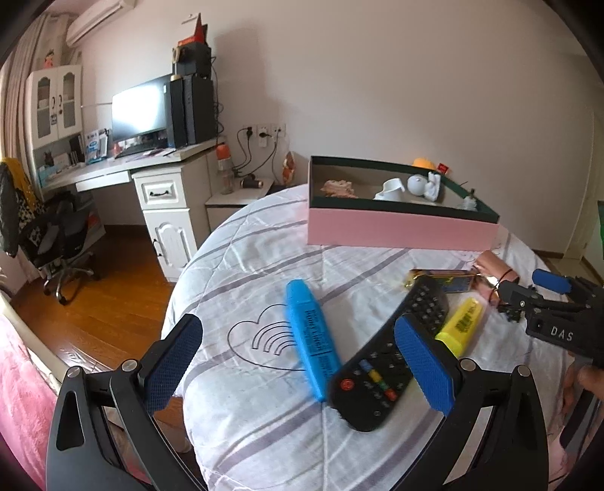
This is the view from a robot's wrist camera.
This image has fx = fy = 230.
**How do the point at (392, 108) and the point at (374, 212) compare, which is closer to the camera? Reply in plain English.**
Between the point at (392, 108) and the point at (374, 212), the one more in the foreground is the point at (374, 212).

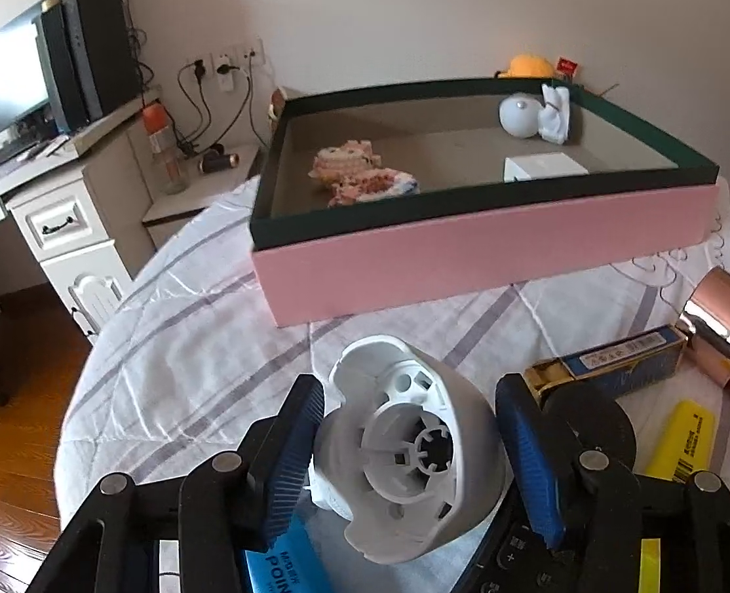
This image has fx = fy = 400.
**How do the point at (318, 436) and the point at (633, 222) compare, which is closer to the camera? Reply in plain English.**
Between the point at (318, 436) and the point at (633, 222), the one more in the foreground is the point at (318, 436).

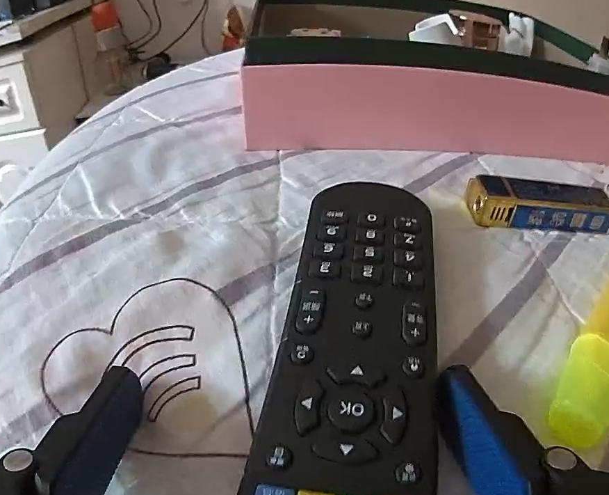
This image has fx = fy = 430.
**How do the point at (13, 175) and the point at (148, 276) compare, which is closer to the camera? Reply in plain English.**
Between the point at (13, 175) and the point at (148, 276), the one more in the foreground is the point at (148, 276).

